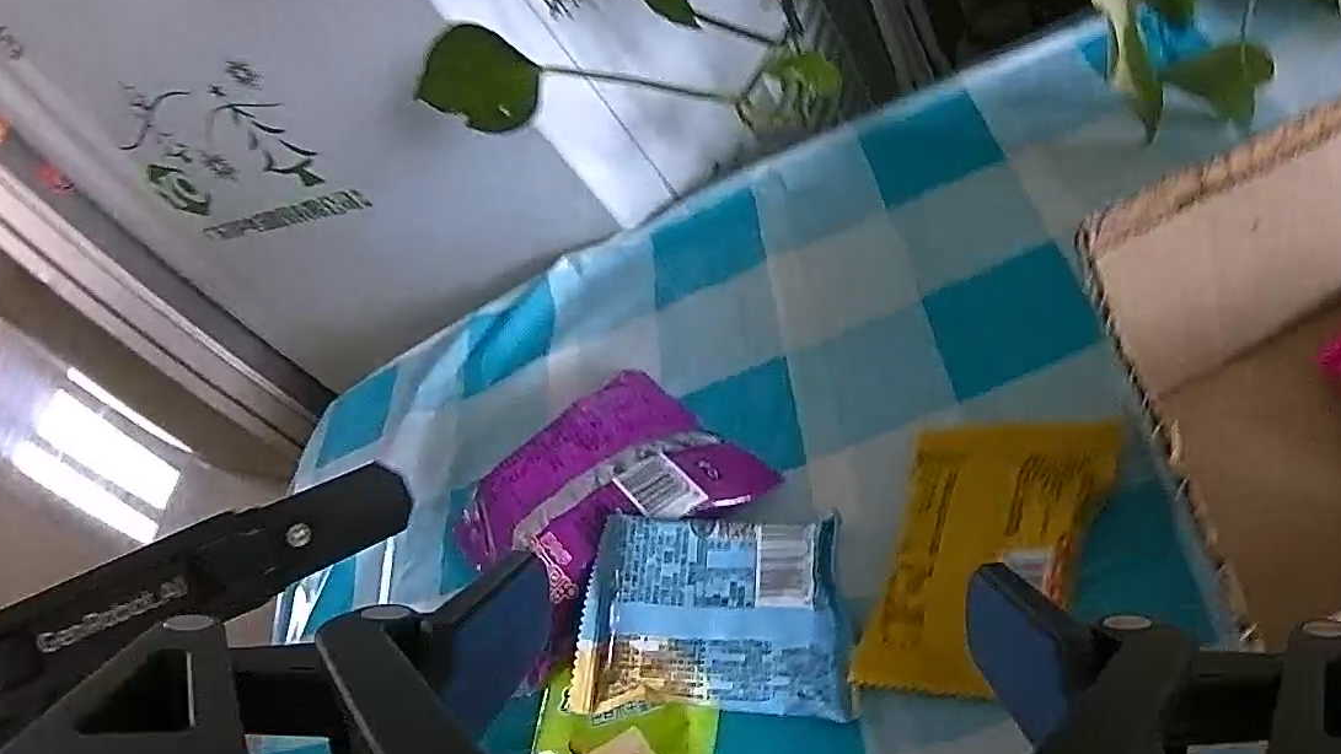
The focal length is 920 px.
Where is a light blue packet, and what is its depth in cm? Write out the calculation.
Location: (708, 614)
Edges: (581, 615), (845, 619)
Size in the image = √((845 − 581)² + (619 − 615)²) = 264 px
Real size ≈ 8.0 cm
Depth = focal length × real size ÷ size in the image = 920 × 8.0 ÷ 264 = 27.9 cm
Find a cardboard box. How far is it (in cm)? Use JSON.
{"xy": [1240, 264], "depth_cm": 22.3}
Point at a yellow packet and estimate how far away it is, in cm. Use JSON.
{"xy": [1008, 491], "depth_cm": 25.8}
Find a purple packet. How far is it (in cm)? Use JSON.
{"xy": [626, 447], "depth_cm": 32.7}
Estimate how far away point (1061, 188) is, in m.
0.346
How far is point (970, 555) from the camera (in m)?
0.249
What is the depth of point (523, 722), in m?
0.299
